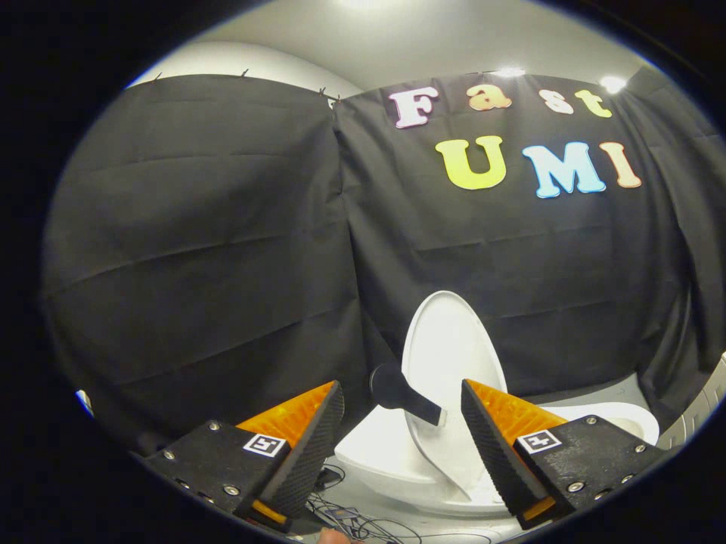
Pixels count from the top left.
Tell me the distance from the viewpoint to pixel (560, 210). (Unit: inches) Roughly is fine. 33
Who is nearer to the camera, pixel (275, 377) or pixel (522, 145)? pixel (275, 377)
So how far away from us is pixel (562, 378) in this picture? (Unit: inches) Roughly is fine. 33
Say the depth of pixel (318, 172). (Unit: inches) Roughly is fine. 41
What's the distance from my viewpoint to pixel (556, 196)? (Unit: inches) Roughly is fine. 33
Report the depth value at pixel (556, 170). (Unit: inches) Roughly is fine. 32
